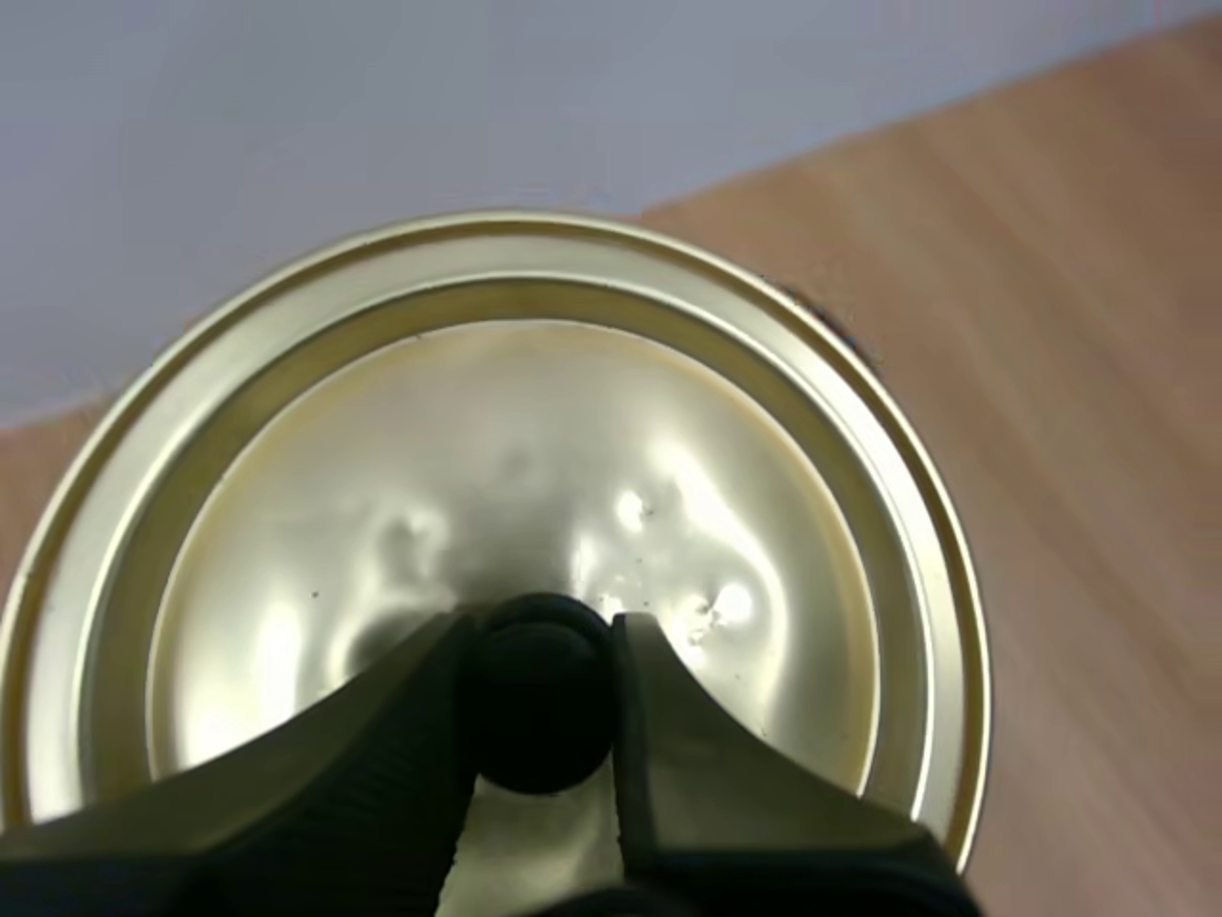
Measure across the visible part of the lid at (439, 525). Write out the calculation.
True size ~ 16.6 cm
Edge pixels: (48, 508), (965, 548)
Apparent size = sqrt((965 - 48)**2 + (548 - 508)**2) = 918 px
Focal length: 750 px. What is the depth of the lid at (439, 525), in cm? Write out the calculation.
Distance = focal length * true size / apparent size = 750 * 16.6 / 918 = 13.6 cm
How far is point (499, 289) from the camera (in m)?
0.147
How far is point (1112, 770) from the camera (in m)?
0.285
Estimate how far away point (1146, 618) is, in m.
0.313
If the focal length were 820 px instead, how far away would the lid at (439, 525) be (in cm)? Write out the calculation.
Distance = focal length * true size / apparent size = 820 * 16.6 / 918 = 14.8 cm
